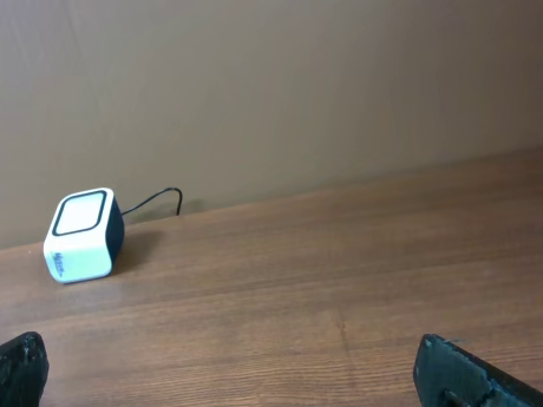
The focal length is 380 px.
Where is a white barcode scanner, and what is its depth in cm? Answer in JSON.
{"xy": [86, 230], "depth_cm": 51.1}
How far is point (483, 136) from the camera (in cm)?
59.5
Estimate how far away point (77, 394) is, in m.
0.342
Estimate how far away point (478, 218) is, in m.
0.452
